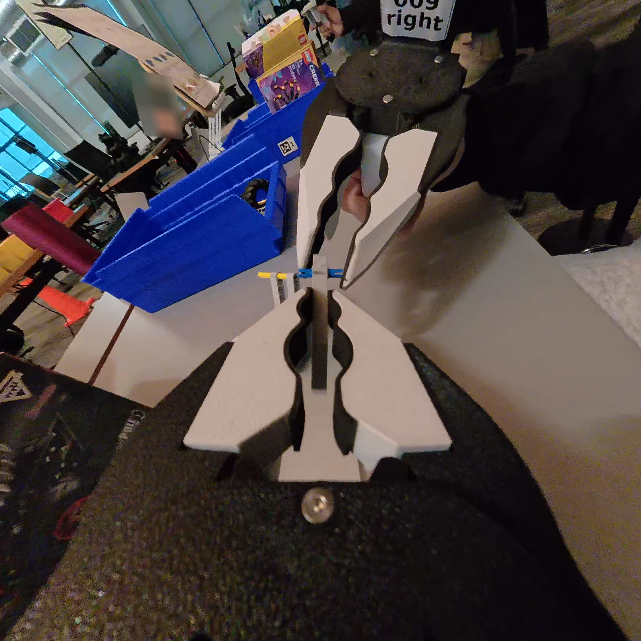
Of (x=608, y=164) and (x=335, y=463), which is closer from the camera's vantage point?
(x=335, y=463)

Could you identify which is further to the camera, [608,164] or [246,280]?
[246,280]

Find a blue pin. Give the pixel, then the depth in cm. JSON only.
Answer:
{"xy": [307, 273], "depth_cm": 14.6}

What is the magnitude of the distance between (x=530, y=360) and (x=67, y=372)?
662mm

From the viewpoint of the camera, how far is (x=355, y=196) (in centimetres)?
22.0

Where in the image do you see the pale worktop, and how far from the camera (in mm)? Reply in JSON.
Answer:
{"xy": [485, 329], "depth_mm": 195}

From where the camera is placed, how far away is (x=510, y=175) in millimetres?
240

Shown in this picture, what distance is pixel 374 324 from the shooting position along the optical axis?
107mm

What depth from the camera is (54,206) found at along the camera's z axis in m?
1.679

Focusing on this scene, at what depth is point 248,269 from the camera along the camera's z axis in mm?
401

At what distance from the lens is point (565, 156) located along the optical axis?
225 millimetres

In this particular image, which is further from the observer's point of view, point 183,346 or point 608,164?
point 183,346

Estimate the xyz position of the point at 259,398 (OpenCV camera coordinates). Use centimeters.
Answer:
(-1.7, 2.2, 7.5)

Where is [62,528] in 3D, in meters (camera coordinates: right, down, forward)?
(-0.212, 0.171, 0.221)

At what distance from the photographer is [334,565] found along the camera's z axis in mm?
43

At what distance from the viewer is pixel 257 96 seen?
47.22 inches

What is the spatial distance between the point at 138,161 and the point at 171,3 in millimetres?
4831

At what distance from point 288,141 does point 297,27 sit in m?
0.189

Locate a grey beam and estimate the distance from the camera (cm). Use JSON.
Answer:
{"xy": [319, 333], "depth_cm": 13.5}

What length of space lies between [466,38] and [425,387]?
102.9cm
